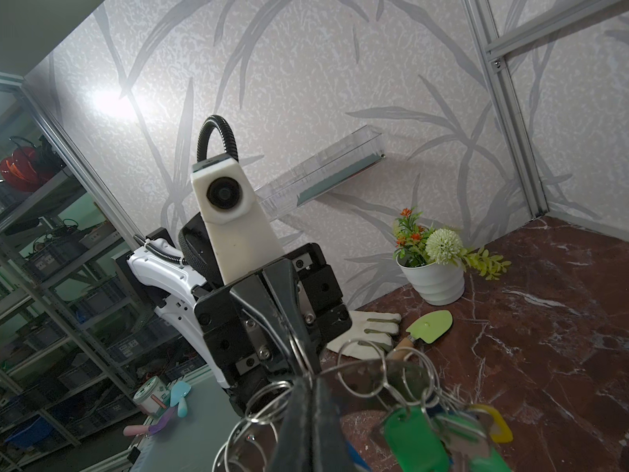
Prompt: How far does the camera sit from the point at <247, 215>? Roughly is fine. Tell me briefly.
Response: 18 centimetres or so.

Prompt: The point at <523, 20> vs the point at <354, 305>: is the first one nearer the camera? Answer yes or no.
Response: Yes

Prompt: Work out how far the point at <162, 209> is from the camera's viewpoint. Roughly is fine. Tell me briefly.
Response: The depth is 77 centimetres.

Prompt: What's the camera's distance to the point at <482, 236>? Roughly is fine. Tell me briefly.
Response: About 77 centimetres from the camera.

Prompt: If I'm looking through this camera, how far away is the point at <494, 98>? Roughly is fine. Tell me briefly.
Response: Depth: 66 centimetres.

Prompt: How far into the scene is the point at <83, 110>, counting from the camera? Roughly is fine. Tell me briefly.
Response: 69 centimetres or so.

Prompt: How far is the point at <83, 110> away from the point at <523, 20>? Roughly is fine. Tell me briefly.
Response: The distance is about 104 centimetres.

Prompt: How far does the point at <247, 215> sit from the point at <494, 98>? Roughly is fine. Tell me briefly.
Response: 75 centimetres

